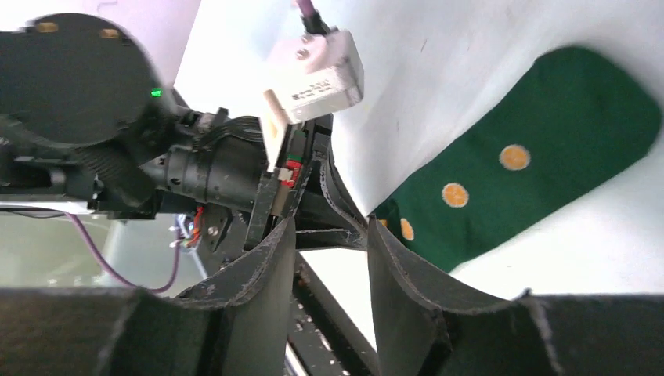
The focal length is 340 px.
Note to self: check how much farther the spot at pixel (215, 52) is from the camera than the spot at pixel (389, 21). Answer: 9.0 inches
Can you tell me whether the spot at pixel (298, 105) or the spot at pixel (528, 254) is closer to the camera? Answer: The spot at pixel (298, 105)
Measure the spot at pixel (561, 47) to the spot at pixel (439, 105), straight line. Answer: 3.4 inches
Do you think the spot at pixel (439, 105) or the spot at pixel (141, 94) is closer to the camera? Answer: The spot at pixel (141, 94)
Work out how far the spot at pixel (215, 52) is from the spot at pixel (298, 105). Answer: 17.8 inches
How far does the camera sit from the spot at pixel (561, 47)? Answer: 8.2 inches
